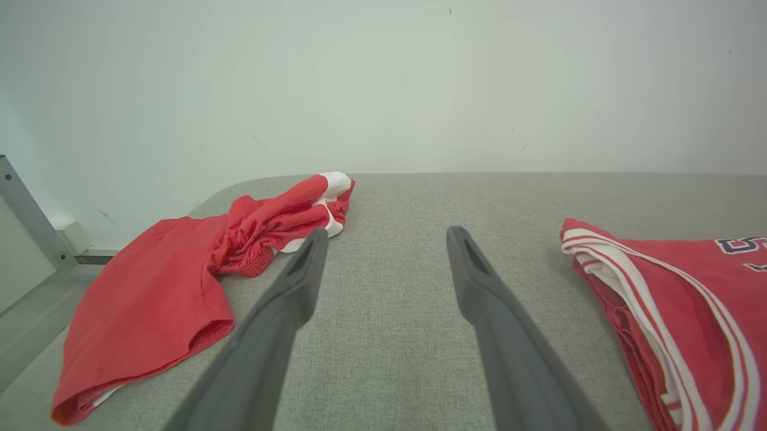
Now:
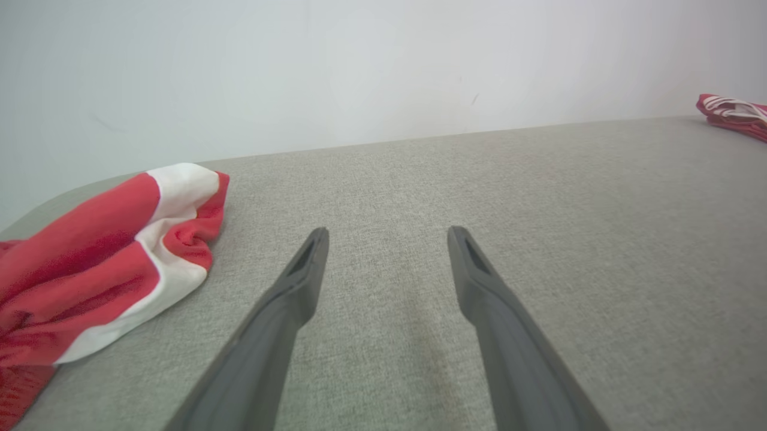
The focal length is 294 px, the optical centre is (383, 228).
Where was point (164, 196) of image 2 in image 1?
[329, 186]
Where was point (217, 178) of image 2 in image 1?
[350, 181]
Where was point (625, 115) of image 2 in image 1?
[671, 169]
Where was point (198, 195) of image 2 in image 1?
[341, 189]
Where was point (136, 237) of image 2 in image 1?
[316, 203]
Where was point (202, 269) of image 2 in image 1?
[342, 226]
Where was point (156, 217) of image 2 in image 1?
[323, 196]
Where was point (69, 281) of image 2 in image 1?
[296, 215]
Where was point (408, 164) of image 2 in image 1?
[459, 188]
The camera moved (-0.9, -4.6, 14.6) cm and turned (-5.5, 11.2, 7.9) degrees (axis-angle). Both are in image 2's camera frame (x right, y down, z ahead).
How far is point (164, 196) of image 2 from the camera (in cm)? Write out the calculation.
Match in image 1: (329, 186)
Lens distortion: small
Corrected for the turn = (329, 186) rotated by (5.5, -11.2, -7.9) degrees = (257, 166)
Parallax in x = 257 - 164 = 93 px
Pixels from centre = 257 - 383 = -126 px
Depth = (focal length * move right - pixels from centre * move ahead) / parallax = (294 * (-0.9) - (-126) * 14.6) / 93 = (-264.6 - (-1839.6)) / 93 = 1575 / 93 = 16.9 cm
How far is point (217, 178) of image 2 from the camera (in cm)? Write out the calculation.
Match in image 1: (350, 181)
Lens distortion: small
Corrected for the turn = (350, 181) rotated by (5.5, -11.2, -7.9) degrees = (280, 158)
Parallax in x = 280 - 217 = 63 px
Pixels from centre = 280 - 383 = -103 px
Depth = (focal length * move right - pixels from centre * move ahead) / parallax = (294 * (-0.9) - (-103) * 14.6) / 63 = (-264.6 - (-1503.8)) / 63 = 1239.2 / 63 = 19.7 cm
